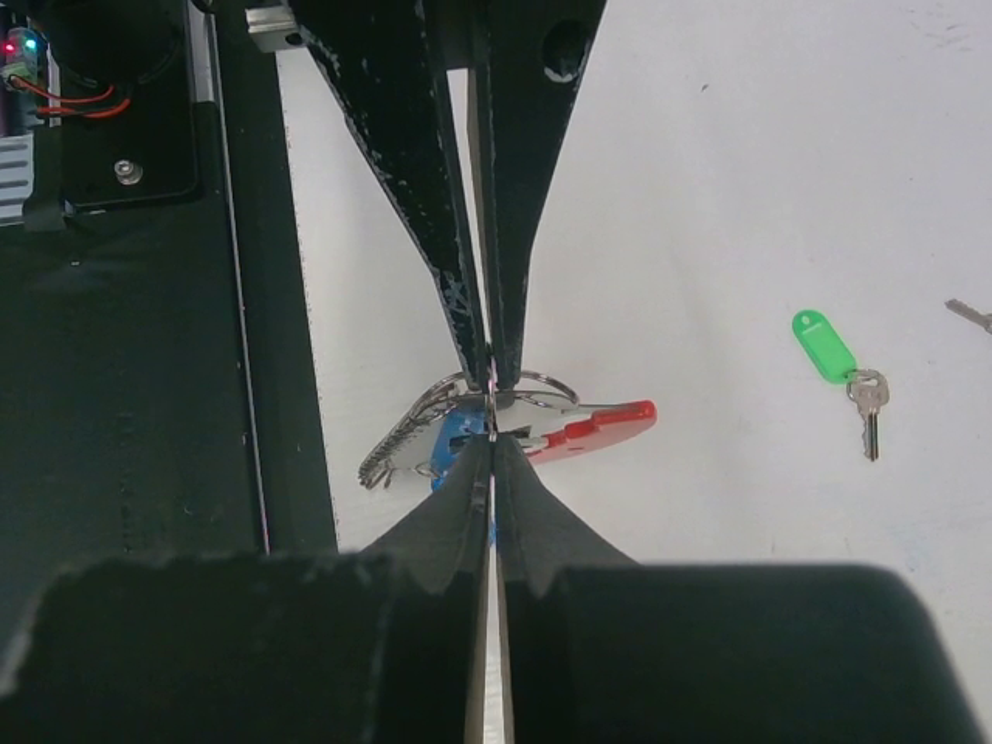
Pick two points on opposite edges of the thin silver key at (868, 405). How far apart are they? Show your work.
Actual span ≈ 5.2 cm
Opposite edges: (868, 369), (868, 458)
Span in the image = 458 - 369 = 89 px
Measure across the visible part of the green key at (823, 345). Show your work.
Actual span ≈ 4.7 cm
Opposite edges: (800, 313), (848, 380)
Span in the image = sqrt((848 - 800)^2 + (380 - 313)^2) = 82 px
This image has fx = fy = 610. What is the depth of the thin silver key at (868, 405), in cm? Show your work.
Depth = focal length * actual span / span in the image = 610 * 5.2 / 89 = 35.6 cm
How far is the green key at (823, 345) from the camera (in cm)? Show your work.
Depth = focal length * actual span / span in the image = 610 * 4.7 / 82 = 35.0 cm
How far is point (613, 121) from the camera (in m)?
0.382
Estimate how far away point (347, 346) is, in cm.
32.7
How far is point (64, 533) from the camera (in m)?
0.285
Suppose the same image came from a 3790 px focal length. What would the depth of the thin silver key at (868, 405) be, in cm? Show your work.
Depth = focal length * actual span / span in the image = 3790 * 5.2 / 89 = 221.4 cm
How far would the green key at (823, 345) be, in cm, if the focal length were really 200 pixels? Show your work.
Depth = focal length * actual span / span in the image = 200 * 4.7 / 82 = 11.5 cm
